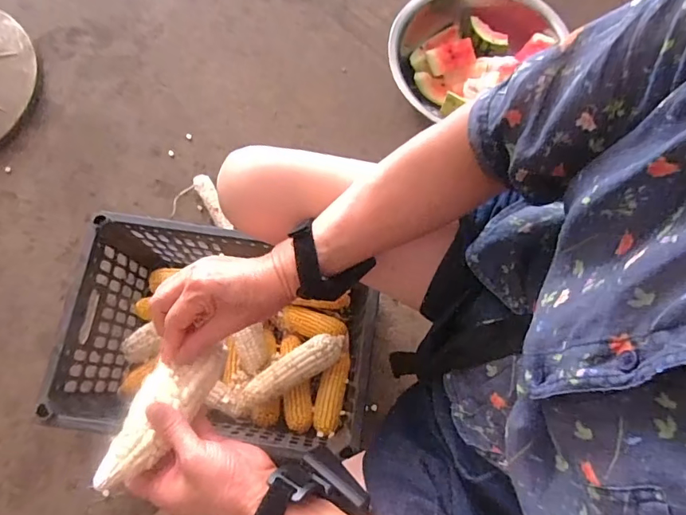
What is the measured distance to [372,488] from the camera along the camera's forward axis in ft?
1.403

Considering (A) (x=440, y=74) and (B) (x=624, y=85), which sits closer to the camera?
(B) (x=624, y=85)

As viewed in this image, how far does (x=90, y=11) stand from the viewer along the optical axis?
1063 mm

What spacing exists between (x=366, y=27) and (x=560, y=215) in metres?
0.833

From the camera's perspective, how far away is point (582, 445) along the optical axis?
0.278 m

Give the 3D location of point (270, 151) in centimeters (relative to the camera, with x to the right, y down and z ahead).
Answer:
(-7.5, -10.9, 47.4)

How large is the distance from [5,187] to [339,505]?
38.37 inches

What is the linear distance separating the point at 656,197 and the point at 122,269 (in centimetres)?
75.9

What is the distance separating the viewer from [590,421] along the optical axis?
10.61 inches

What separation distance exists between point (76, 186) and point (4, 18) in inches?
17.54

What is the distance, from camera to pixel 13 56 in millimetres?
1002

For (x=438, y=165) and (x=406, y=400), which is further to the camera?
(x=406, y=400)

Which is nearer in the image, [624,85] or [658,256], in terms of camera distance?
[658,256]

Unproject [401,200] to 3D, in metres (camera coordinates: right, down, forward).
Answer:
(0.051, -0.049, 0.395)

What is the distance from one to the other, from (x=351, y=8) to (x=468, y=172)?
2.868 feet

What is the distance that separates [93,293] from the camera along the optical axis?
2.308ft

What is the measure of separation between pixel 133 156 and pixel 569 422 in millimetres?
959

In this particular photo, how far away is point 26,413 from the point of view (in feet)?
2.726

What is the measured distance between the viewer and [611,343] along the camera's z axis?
252mm

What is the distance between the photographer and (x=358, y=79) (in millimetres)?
1048

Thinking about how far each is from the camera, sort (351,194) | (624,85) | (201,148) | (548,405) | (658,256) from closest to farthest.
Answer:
(658,256) < (624,85) < (548,405) < (351,194) < (201,148)

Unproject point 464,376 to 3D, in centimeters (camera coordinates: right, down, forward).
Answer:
(11.3, 11.0, 42.5)

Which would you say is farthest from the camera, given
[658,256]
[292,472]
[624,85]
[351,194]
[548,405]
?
[351,194]
